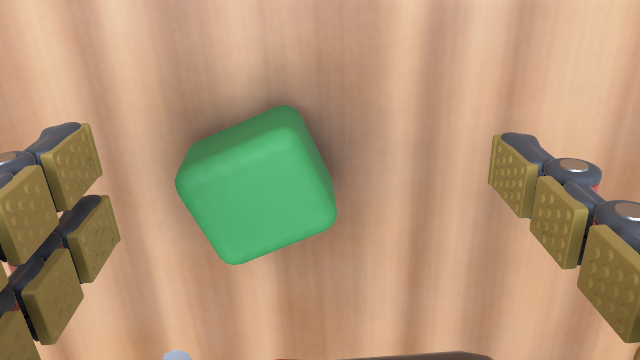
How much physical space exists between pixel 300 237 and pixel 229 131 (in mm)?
54

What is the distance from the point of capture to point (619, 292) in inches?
4.15

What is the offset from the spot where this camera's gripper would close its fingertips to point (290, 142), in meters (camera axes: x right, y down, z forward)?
(-0.004, -0.011, 0.017)

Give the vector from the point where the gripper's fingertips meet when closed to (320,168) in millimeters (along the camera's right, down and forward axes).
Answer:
(7, -2, 37)

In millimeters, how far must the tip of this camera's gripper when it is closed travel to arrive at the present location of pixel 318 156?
47

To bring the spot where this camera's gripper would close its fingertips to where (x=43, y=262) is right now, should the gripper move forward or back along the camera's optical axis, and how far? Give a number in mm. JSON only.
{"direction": "back", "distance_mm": 35}

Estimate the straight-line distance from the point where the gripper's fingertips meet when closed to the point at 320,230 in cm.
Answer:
4.2

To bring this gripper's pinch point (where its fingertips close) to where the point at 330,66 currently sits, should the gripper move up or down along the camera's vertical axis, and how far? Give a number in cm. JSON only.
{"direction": "up", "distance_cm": 4.6}

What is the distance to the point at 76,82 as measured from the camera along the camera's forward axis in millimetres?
210

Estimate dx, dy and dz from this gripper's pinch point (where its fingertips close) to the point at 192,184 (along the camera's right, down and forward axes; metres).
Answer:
(-0.042, 0.005, 0.021)

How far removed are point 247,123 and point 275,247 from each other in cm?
5.3

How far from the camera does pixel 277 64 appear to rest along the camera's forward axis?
0.690 feet

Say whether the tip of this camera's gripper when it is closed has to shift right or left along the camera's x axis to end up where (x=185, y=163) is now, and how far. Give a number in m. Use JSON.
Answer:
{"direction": "left", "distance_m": 0.047}

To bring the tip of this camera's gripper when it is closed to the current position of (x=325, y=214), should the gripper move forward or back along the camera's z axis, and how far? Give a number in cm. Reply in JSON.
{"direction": "forward", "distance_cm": 3.1}

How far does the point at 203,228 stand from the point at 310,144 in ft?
0.182

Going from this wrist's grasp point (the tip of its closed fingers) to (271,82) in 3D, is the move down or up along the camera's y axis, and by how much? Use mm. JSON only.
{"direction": "up", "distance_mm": 39}

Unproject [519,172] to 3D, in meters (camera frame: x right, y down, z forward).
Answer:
(0.059, -0.002, 0.147)

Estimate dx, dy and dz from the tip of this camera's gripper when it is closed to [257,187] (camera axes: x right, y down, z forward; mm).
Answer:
(-17, 6, 23)

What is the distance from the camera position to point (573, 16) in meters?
0.207

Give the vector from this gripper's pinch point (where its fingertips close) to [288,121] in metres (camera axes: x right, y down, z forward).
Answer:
(-0.005, -0.020, 0.025)
